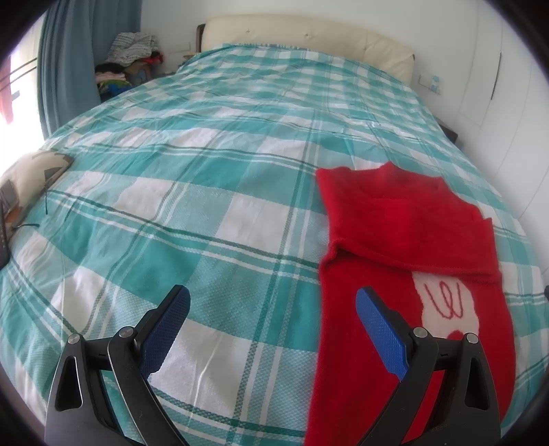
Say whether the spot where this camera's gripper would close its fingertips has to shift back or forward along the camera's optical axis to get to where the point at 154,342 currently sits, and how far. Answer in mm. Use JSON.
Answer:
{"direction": "back", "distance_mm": 67}

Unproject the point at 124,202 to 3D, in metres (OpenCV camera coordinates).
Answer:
(-0.214, -0.036, 0.251)

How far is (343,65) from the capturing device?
97.9 cm

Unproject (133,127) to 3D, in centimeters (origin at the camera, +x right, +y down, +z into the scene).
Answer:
(-35.9, -26.0, 42.0)

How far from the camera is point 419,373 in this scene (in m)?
0.039

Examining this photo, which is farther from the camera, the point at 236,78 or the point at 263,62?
the point at 263,62

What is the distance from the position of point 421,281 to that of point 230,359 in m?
0.225

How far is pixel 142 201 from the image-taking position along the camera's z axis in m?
0.256

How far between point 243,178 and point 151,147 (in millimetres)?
224

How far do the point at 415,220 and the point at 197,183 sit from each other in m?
0.308

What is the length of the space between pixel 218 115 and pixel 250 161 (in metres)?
0.243

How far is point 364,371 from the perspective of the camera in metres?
0.137

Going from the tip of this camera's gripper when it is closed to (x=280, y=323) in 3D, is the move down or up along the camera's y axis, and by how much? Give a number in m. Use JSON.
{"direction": "down", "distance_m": 0.051}

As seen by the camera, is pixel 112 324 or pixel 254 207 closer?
pixel 112 324

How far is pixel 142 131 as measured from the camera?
15.90 inches

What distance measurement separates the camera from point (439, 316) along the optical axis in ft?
0.548

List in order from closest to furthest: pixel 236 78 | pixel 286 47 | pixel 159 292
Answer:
pixel 159 292
pixel 236 78
pixel 286 47

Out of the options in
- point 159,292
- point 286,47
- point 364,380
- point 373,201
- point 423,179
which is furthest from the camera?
point 286,47

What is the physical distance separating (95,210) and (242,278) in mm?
251

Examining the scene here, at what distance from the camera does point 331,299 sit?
7.34 inches

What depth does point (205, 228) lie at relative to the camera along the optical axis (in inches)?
9.43

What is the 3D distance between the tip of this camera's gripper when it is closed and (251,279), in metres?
0.077

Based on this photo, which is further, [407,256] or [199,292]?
[407,256]

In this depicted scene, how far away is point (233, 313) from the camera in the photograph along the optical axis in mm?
177

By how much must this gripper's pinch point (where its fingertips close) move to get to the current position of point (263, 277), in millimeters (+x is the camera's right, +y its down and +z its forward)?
(-9, 14, 76)

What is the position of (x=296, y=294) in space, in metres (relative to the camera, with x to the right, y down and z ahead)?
(0.023, 0.064, 0.196)

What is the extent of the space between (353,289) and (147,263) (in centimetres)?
21.5
